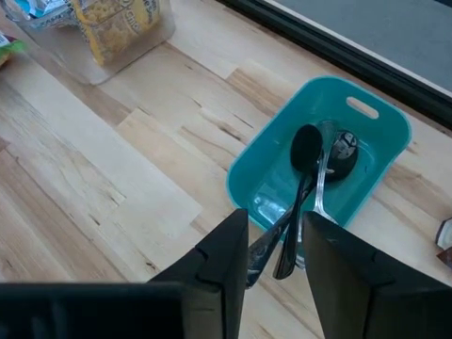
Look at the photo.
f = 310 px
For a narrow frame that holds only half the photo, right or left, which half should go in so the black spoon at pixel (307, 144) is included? right
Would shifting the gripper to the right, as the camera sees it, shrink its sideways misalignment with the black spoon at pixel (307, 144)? yes
